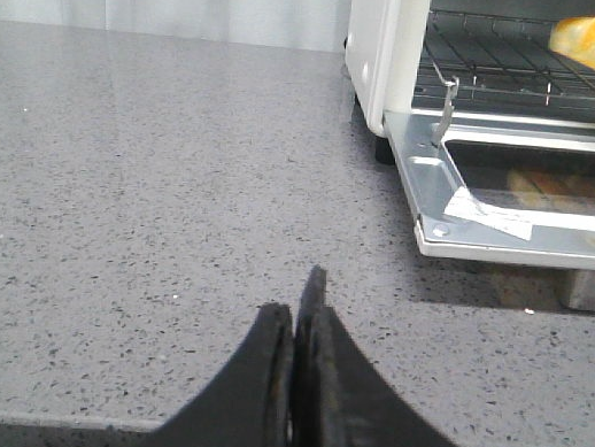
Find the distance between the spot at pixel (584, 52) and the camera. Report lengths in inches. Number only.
13.9

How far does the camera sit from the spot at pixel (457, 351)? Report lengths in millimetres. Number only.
229

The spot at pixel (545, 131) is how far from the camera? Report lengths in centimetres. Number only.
37.0

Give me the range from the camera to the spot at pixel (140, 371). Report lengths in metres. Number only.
0.206

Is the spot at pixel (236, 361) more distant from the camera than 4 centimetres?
yes

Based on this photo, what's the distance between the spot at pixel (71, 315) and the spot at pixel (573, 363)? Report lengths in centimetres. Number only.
20.3

